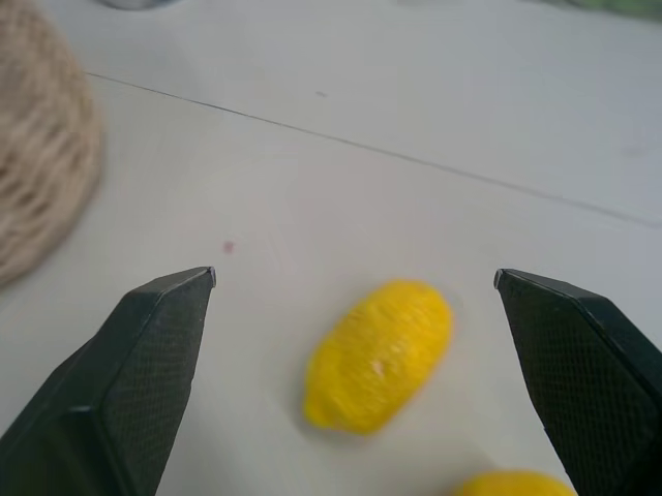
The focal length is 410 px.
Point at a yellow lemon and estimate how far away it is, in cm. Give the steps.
Pixel: (380, 353)
Opposite edges: (338, 324), (413, 394)
Size in pixels = √((413 - 338)² + (394 - 324)²) = 103 px
Real size ≈ 4.1 cm
Distance = focal length · real size / size in pixels = 410 · 4.1 / 103 = 16.3 cm
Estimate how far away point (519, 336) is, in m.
0.091
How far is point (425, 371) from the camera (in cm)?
16.5
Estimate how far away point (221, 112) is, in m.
0.300
